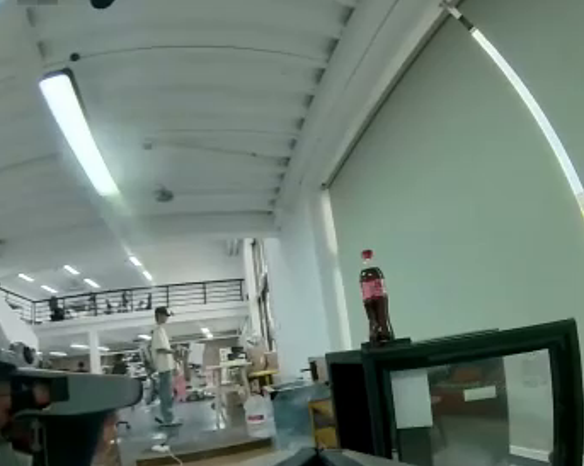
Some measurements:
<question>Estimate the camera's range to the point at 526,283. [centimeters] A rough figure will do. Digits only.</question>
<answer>73</answer>
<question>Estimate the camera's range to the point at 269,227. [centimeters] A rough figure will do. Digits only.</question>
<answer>358</answer>
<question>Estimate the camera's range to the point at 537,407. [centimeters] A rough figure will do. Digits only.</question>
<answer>25</answer>
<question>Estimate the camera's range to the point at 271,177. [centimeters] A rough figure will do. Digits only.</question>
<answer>301</answer>
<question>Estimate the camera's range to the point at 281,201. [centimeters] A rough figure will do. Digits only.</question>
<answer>324</answer>
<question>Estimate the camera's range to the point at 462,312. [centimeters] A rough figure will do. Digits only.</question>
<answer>100</answer>
